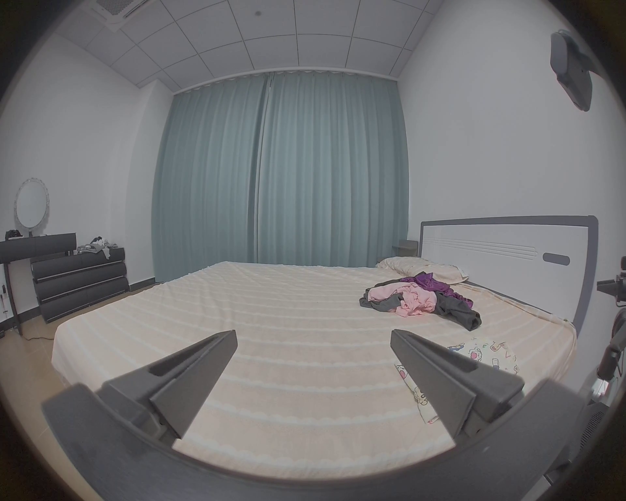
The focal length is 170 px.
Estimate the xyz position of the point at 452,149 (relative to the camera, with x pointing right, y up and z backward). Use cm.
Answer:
(113.9, 82.9, -99.9)

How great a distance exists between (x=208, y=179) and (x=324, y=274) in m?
1.728

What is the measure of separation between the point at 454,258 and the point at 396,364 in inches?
44.80

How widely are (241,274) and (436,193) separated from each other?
1.775 meters

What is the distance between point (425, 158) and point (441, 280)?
1.247 meters

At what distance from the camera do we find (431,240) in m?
1.351

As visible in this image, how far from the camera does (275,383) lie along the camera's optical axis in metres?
0.298

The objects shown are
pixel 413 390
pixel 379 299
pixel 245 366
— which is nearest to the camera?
pixel 413 390

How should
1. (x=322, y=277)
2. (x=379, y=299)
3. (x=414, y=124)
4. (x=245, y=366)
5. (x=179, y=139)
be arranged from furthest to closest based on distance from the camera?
(x=179, y=139)
(x=414, y=124)
(x=322, y=277)
(x=379, y=299)
(x=245, y=366)

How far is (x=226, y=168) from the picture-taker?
1.702 meters

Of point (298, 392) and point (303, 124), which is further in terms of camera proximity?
point (303, 124)

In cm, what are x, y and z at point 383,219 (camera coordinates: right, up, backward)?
(82.0, 36.7, -184.9)

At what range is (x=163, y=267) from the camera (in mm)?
1823

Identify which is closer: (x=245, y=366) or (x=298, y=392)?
(x=298, y=392)

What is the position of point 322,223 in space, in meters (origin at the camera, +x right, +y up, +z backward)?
(0.109, 0.288, -1.797)

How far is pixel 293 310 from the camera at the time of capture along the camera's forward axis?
657mm

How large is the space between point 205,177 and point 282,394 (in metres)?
2.204

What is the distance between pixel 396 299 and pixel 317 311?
1.084ft

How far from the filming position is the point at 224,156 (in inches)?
66.38

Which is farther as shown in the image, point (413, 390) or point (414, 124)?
point (414, 124)

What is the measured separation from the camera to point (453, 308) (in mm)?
500

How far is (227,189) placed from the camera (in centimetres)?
172.8

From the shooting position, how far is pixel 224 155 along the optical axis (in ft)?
5.530
